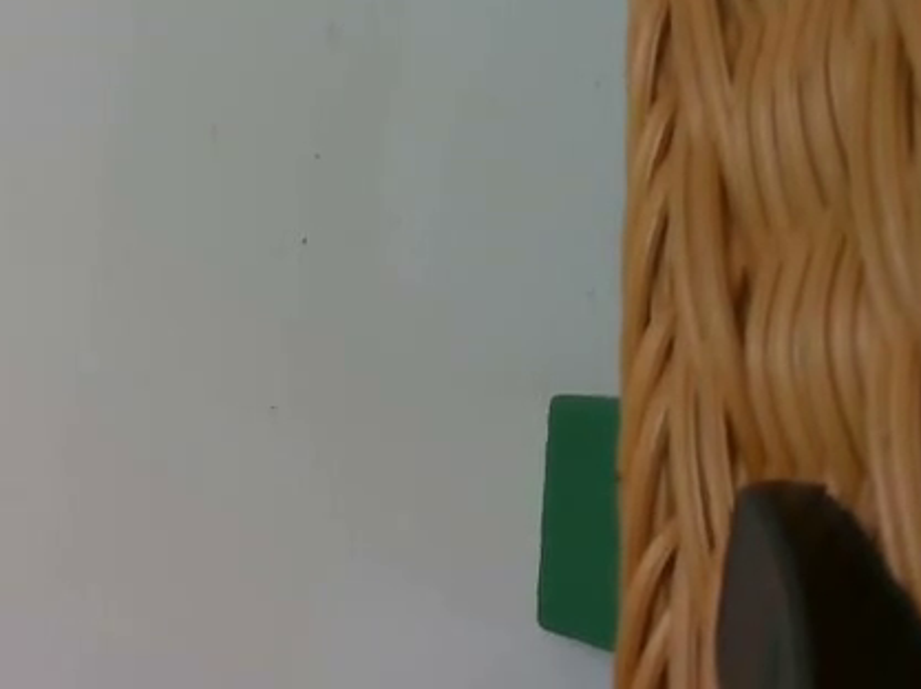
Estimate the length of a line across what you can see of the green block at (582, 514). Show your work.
Real size ≈ 4.7 cm
Opposite edges: (576, 639), (588, 399)
Apparent size = √((588 − 576)² + (639 − 399)²) = 240 px
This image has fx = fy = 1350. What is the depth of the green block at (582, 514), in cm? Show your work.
Distance from the camera = focal length × real size ÷ apparent size = 1350 × 4.7 ÷ 240 = 26.4 cm
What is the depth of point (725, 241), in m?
0.115
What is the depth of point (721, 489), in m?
0.113
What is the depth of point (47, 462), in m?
0.251
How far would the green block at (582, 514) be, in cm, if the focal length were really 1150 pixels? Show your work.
Distance from the camera = focal length × real size ÷ apparent size = 1150 × 4.7 ÷ 240 = 22.5 cm
